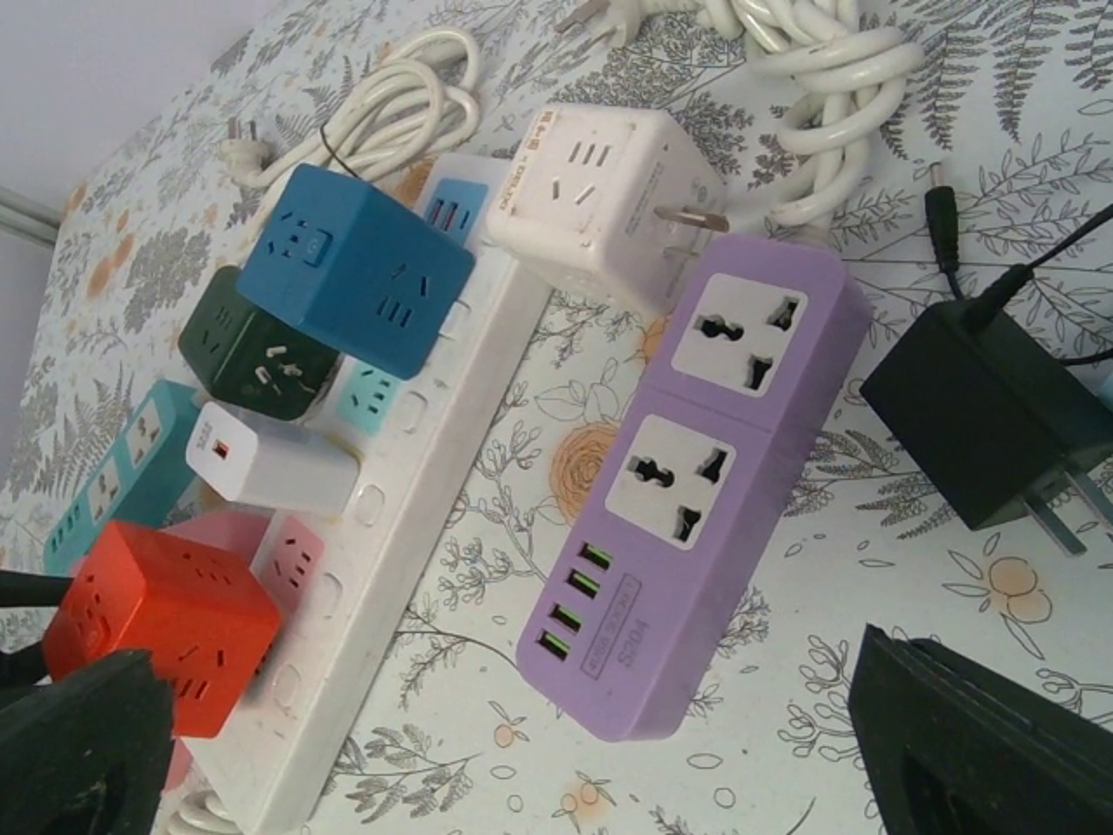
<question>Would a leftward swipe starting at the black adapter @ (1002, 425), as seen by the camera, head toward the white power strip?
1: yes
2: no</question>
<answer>1: yes</answer>
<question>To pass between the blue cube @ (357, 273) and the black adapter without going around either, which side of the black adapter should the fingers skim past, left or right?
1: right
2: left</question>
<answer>2: left</answer>
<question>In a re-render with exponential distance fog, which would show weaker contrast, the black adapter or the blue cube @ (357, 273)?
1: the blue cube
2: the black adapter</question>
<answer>1: the blue cube</answer>
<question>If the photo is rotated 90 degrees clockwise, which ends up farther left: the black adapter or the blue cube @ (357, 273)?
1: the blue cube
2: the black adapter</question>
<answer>2: the black adapter</answer>
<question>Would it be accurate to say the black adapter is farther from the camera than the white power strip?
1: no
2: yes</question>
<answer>1: no</answer>
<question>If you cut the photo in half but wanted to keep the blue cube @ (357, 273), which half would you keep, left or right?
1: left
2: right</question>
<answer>1: left</answer>
